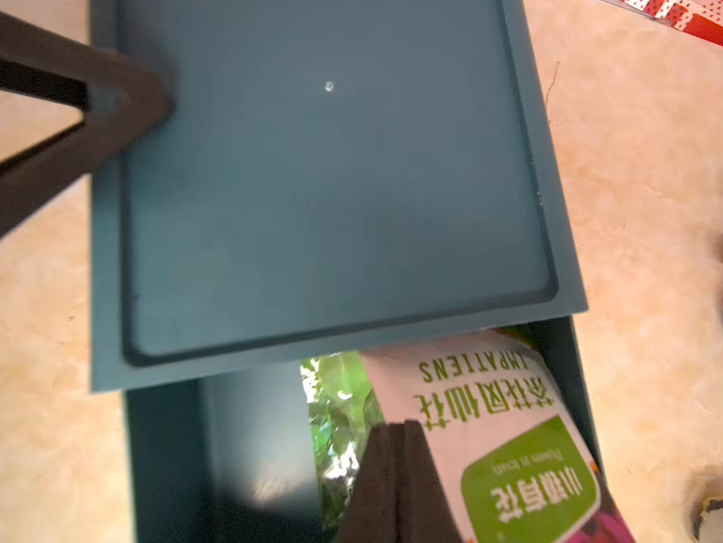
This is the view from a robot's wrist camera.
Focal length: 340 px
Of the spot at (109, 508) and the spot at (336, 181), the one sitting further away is the spot at (109, 508).
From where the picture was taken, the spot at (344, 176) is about 14cm away.
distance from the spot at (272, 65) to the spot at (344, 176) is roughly 6cm
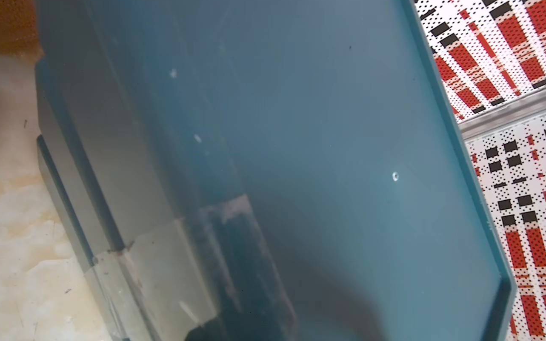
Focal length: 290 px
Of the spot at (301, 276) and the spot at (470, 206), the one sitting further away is the spot at (470, 206).
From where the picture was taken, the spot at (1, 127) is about 22cm away.
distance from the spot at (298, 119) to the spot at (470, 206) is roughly 14cm
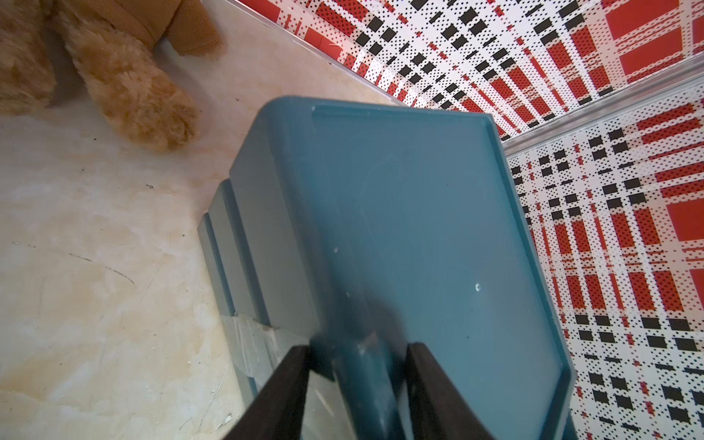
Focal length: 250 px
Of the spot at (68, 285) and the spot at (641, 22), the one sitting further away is the spot at (641, 22).
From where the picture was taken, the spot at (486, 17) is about 40cm away.
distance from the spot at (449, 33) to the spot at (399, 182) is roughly 45cm
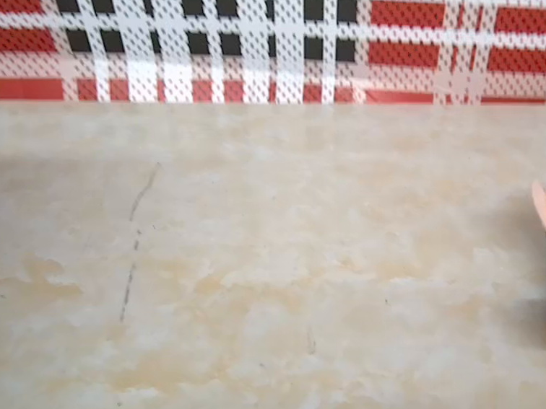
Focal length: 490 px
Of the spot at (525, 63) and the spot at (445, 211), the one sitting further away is the spot at (525, 63).
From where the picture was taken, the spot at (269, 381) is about 23cm away.
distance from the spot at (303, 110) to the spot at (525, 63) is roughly 22cm
